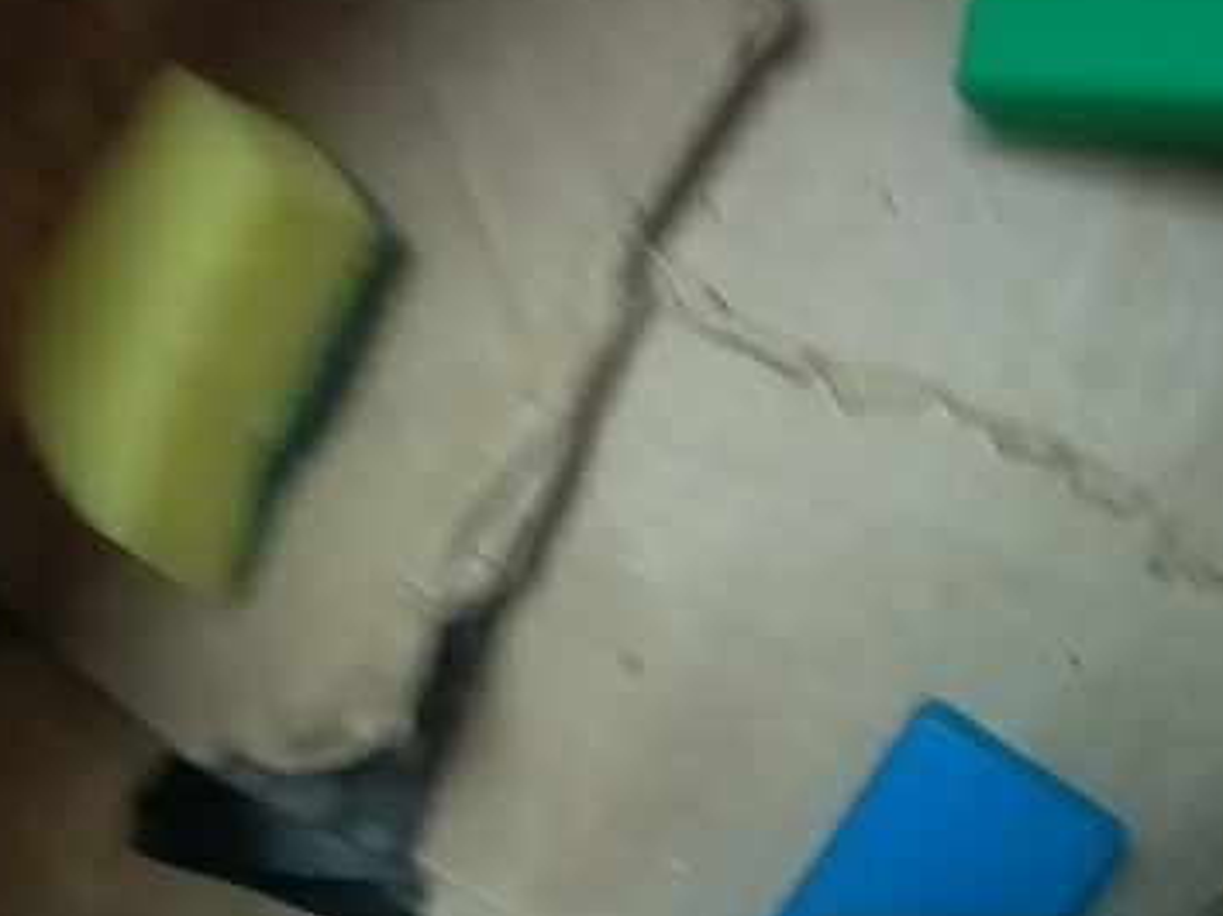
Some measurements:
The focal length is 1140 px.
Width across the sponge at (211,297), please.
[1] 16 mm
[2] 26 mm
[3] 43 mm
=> [3]
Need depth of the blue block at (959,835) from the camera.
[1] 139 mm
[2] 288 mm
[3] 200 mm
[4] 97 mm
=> [1]
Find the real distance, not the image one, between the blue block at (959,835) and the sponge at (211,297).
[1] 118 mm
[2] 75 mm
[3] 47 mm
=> [1]
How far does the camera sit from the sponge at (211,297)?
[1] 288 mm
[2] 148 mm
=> [2]
